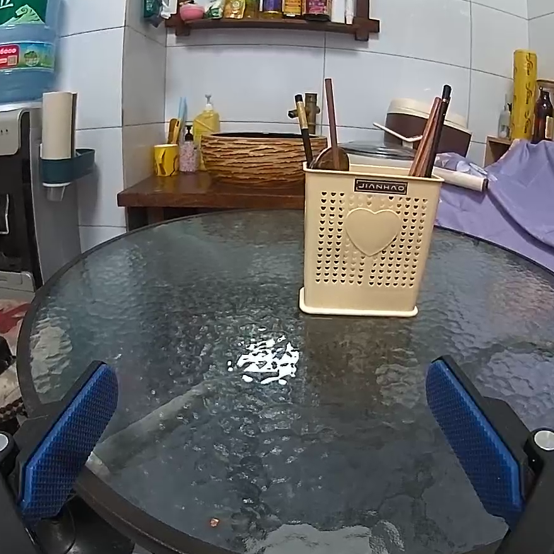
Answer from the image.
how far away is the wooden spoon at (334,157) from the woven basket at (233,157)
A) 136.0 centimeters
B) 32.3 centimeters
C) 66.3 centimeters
C
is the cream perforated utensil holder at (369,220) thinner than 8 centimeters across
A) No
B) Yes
A
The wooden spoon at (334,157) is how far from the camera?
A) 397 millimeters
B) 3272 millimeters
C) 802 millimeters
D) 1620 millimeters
A
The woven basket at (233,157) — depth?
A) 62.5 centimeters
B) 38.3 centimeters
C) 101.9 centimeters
C
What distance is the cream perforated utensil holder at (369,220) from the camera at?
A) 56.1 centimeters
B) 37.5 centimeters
B
